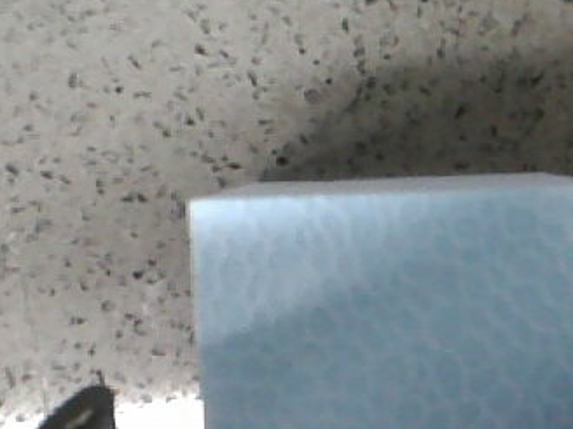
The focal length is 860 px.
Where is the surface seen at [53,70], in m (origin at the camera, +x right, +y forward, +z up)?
(-0.047, 0.181, 0.029)

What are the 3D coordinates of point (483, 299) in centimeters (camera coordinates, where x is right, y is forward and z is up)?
(2.7, 11.6, -1.2)

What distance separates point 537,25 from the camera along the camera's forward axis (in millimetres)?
171

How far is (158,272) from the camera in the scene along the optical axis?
0.181 m

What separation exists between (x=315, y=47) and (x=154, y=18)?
3.3 centimetres

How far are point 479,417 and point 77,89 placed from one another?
0.354 feet

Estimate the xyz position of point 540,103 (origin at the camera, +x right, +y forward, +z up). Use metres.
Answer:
(0.052, 0.172, 0.023)

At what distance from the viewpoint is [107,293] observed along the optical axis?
0.183 metres

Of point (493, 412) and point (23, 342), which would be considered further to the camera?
point (23, 342)

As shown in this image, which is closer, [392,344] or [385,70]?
[392,344]

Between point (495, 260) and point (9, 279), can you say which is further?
point (9, 279)

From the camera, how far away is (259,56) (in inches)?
6.96

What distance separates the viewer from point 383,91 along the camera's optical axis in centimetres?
17.5

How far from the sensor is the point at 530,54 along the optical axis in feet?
0.563

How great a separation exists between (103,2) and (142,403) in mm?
83

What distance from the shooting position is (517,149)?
6.80 inches

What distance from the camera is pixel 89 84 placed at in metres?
0.180

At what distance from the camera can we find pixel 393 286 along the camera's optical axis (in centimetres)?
11.7

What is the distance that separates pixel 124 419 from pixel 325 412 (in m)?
0.077

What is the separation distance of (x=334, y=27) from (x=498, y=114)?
0.038 m

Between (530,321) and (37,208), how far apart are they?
0.357ft
